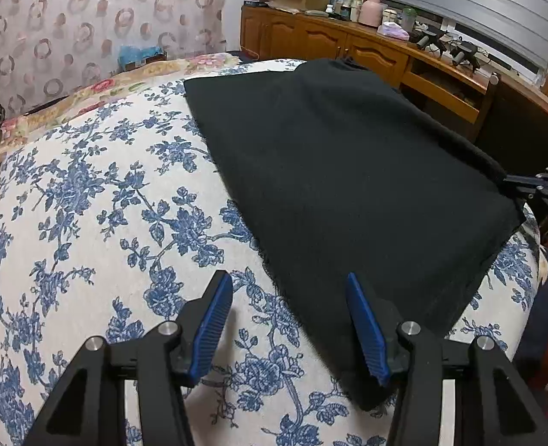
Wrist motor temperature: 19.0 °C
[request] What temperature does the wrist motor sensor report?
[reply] The wrist motor sensor reports 19.0 °C.
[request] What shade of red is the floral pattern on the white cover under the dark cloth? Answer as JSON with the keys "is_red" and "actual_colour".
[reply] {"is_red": false, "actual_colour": "blue"}
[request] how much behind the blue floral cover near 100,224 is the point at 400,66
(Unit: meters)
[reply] about 0.813 m
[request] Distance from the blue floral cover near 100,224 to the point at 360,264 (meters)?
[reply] about 0.178 m
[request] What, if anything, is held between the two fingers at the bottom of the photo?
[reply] Nothing is held between them; the fingers are apart, with one of them over or against the dark cloth.
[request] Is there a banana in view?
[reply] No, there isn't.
